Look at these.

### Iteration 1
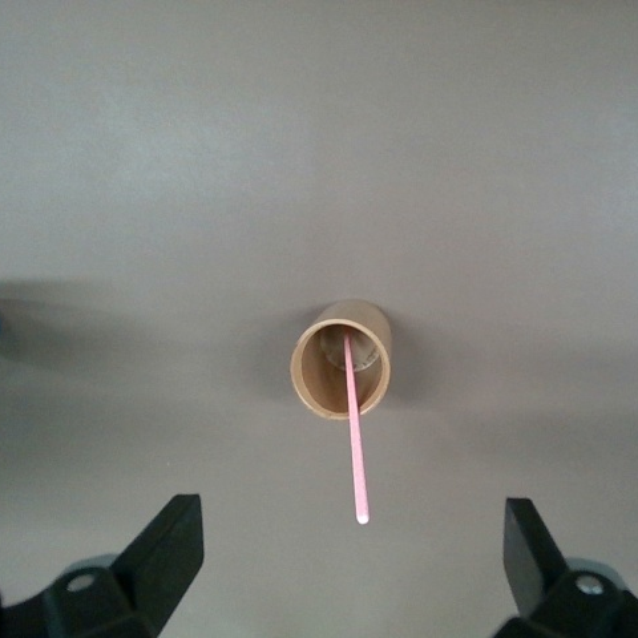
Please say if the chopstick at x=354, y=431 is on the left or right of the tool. left

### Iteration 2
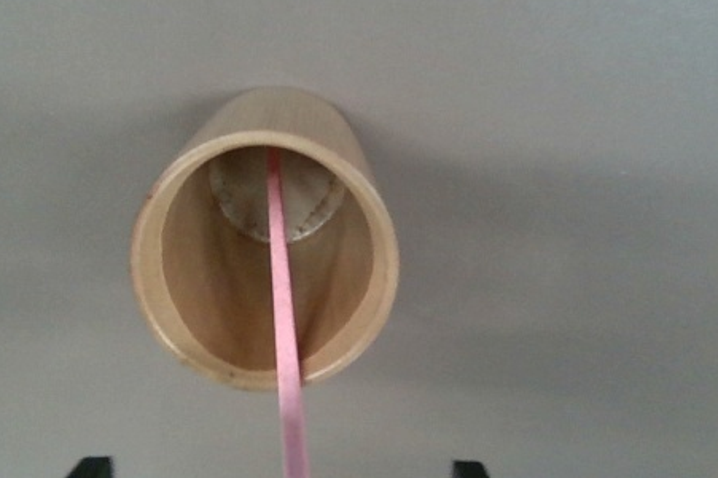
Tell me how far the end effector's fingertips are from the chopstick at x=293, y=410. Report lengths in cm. about 2.4 cm
